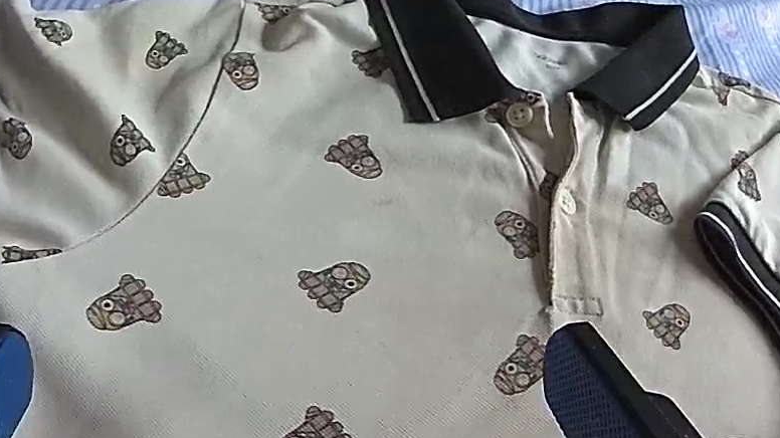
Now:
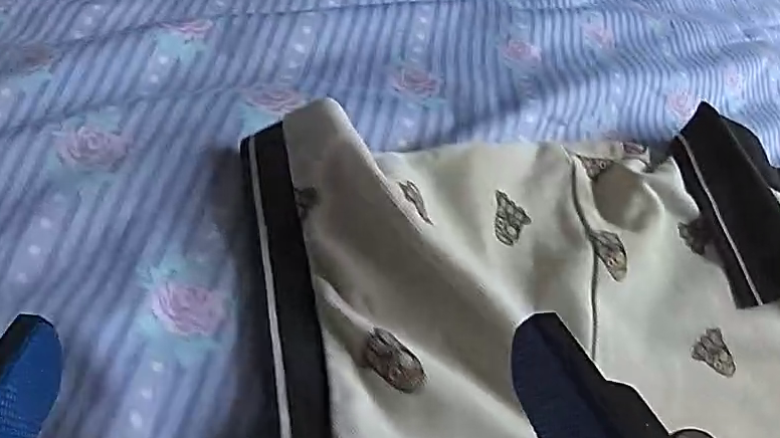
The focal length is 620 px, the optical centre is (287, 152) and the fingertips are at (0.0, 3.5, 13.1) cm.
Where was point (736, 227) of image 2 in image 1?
[418, 52]
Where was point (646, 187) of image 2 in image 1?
[308, 18]
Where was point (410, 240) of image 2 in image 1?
[37, 58]
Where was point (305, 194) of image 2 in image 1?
out of view
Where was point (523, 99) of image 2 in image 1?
out of view
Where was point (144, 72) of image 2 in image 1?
out of view
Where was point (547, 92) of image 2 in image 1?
out of view
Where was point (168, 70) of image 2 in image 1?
out of view
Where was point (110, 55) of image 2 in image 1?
out of view
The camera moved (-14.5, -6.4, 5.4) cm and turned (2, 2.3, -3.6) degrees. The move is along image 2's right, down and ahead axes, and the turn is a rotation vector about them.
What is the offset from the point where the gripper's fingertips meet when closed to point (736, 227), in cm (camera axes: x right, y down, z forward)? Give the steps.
Match in image 1: (418, 52)
Lens distortion: too large to triangulate
Depth: about 21.3 cm
Right of the camera: about 19.3 cm
Down from the camera: about 3.2 cm
Offset = (right, down, depth) - fingertips = (19.3, 3.2, 21.3) - (0.0, 3.5, 13.1) = (19.3, -0.3, 8.2) cm
Between the fingers? no
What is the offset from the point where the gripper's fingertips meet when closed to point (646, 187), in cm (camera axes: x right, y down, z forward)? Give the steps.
Match in image 1: (308, 18)
Lens distortion: too large to triangulate
Depth: about 22.2 cm
Right of the camera: about 14.7 cm
Down from the camera: about 1.4 cm
Offset = (right, down, depth) - fingertips = (14.7, 1.4, 22.2) - (0.0, 3.5, 13.1) = (14.7, -2.1, 9.1) cm
Between the fingers? no
